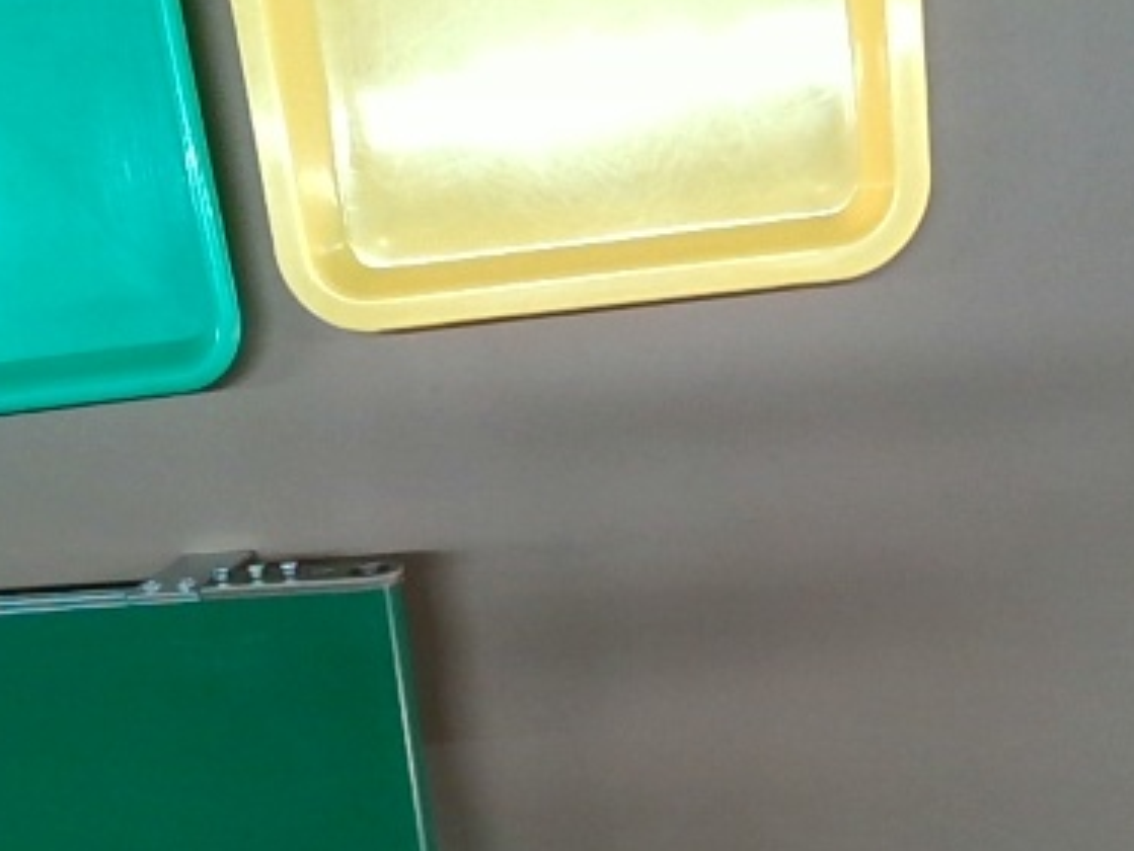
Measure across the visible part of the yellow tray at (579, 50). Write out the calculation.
Actual size ≈ 26.4 cm
Edge pixels: (245, 63), (919, 28)
Size in the image = sqrt((919 - 245)^2 + (63 - 28)^2) = 675 px
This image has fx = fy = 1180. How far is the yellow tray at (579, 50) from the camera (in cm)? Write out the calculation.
Distance = focal length * actual size / size in the image = 1180 * 26.4 / 675 = 46.2 cm
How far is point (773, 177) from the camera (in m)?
0.485
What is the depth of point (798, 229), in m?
0.483
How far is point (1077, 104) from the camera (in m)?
0.469
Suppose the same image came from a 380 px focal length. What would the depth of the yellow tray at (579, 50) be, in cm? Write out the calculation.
Distance = focal length * actual size / size in the image = 380 * 26.4 / 675 = 14.9 cm
